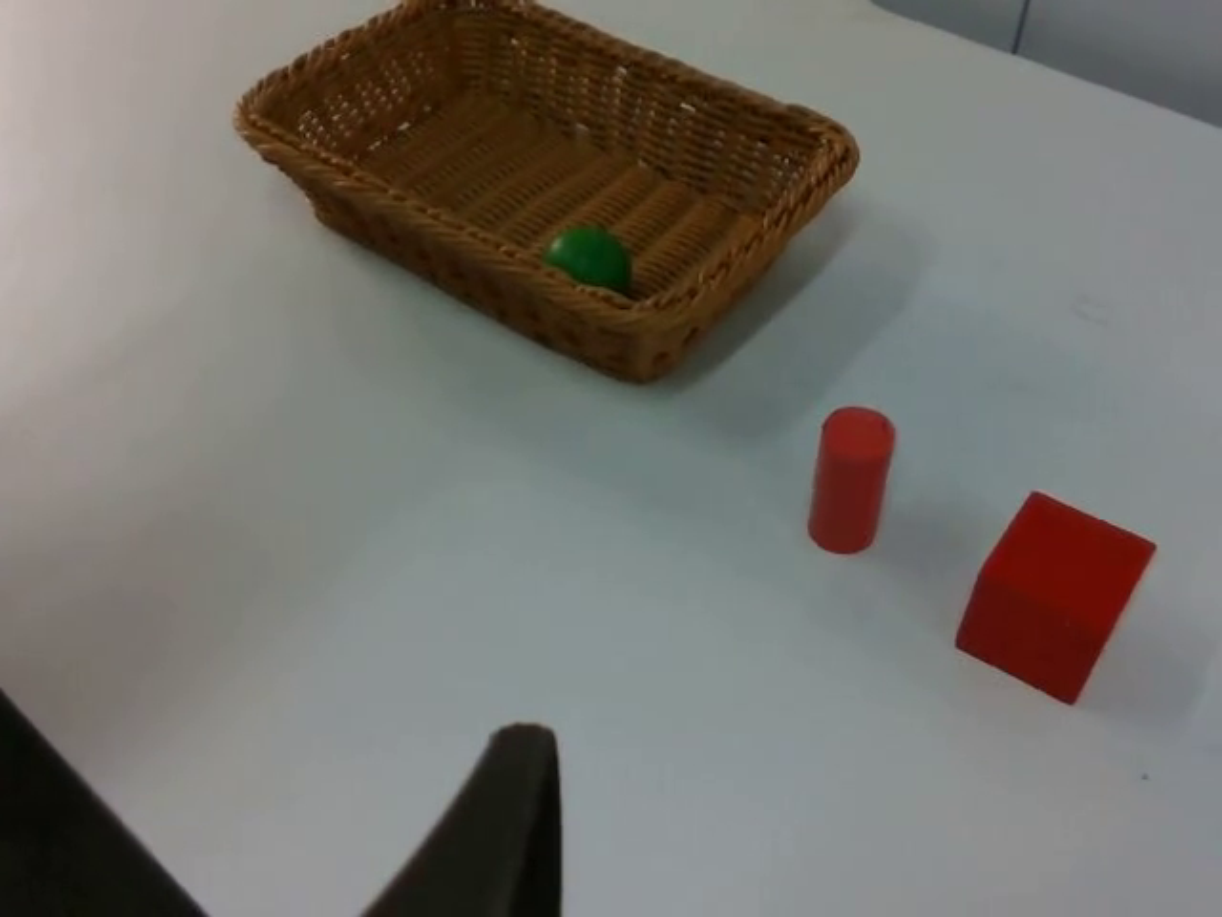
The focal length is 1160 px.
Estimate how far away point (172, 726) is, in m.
0.445
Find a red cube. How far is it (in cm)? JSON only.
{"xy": [1054, 595], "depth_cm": 40.5}
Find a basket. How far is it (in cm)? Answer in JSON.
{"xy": [556, 182], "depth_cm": 65.7}
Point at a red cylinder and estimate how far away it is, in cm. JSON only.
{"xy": [850, 480], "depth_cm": 45.2}
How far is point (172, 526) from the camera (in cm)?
51.1
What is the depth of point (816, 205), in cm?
55.4
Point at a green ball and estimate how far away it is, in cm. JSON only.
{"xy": [589, 258], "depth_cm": 54.0}
